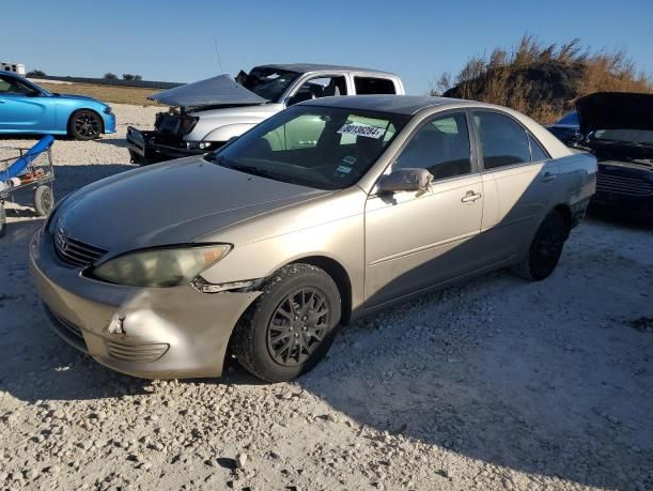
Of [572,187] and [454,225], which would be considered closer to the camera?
[454,225]

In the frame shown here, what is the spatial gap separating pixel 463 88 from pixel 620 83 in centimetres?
642

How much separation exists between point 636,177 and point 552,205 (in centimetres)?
300

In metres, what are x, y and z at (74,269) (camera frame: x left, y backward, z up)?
(1.26, -2.89, -0.12)

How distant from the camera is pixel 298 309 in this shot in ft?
10.3

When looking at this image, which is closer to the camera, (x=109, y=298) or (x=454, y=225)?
(x=109, y=298)

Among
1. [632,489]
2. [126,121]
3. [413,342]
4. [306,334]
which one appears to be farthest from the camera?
[126,121]

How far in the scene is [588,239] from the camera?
669 centimetres

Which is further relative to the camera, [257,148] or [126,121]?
[126,121]

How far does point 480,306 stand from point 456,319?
1.16 ft

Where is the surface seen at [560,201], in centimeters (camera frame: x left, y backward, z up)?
(-198, -491, 37)

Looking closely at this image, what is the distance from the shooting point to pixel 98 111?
11724 millimetres

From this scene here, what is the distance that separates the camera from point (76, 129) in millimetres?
11490

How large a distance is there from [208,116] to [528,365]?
4887 mm

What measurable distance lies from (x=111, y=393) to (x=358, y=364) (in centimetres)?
140

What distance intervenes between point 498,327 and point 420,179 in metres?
1.40

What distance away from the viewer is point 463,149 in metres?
4.11

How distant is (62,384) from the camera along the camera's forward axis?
3.06 metres

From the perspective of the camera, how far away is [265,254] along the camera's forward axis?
2.91 meters

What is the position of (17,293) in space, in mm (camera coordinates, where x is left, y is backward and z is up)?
(2163, -4046, -337)

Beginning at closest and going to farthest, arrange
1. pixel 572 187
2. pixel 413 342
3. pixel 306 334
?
pixel 306 334
pixel 413 342
pixel 572 187

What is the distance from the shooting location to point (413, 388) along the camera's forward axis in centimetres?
329

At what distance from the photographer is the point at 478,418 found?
10.0 ft
